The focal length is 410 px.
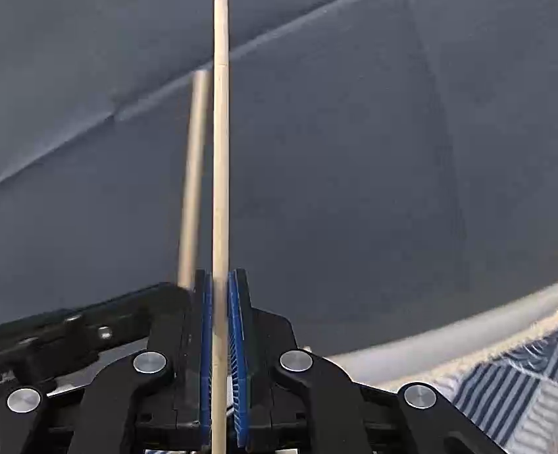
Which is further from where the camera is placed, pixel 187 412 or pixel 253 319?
pixel 253 319

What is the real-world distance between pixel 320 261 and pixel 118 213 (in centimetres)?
17.0

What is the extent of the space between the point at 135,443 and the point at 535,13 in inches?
11.73

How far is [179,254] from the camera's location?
33.0cm

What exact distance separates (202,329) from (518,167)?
27.3 cm

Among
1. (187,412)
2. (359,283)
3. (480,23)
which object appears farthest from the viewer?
(359,283)

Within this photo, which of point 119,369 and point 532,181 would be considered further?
point 532,181

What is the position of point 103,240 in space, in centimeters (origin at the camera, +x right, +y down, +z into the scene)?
(-15.4, 1.4, 33.4)

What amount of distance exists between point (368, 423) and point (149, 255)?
29.7 centimetres

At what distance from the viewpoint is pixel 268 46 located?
0.231m

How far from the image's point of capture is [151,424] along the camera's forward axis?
69 mm

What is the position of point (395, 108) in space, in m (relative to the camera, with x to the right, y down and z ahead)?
(0.078, -0.074, 0.249)

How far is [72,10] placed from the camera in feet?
0.727

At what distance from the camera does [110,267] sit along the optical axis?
1.164ft

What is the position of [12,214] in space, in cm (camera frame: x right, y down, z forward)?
(-25.5, -0.7, 32.9)

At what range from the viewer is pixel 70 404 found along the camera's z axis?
2.80 inches

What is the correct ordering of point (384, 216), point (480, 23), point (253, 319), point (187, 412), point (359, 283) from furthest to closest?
point (359, 283)
point (384, 216)
point (480, 23)
point (253, 319)
point (187, 412)

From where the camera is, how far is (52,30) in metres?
0.230

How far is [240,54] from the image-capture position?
235 mm

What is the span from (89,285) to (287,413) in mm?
356

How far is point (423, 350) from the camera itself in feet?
1.242

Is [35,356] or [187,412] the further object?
[35,356]

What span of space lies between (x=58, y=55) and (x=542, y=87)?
348 mm
